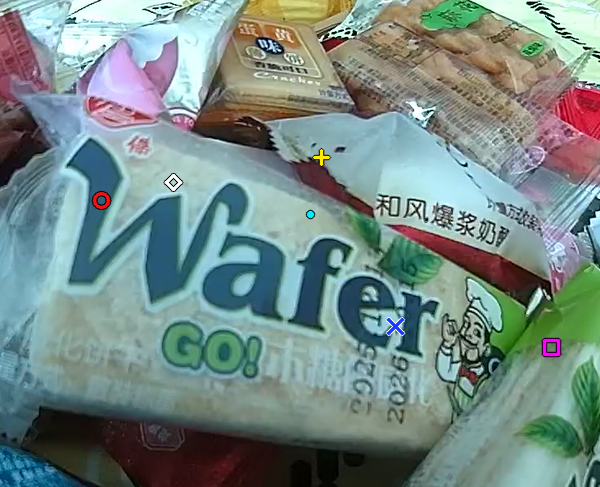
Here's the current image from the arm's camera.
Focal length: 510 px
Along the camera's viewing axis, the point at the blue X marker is 78 millimetres out.
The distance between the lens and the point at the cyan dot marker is 82 millimetres.
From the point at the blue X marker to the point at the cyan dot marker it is 23 millimetres.
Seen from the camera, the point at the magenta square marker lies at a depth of 77 millimetres.
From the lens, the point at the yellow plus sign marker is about 99 millimetres away.
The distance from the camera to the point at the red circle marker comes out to 71 millimetres.
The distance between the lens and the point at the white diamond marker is 76 millimetres.
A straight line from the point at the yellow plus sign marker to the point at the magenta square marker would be 55 millimetres long.
